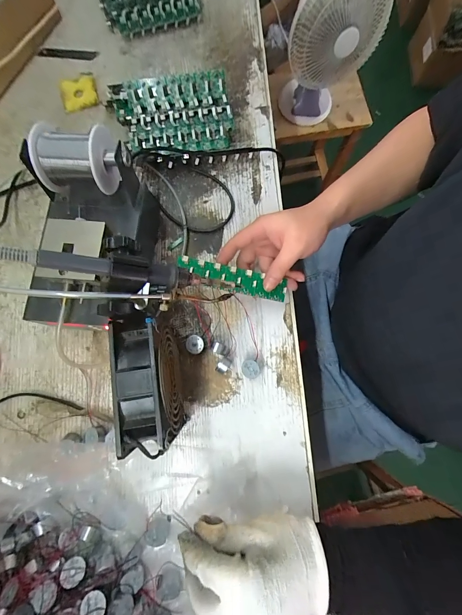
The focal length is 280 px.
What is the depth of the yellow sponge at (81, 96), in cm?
45.2
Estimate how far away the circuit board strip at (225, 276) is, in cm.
34.1
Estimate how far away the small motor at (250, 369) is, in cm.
35.1
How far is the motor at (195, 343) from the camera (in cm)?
36.1
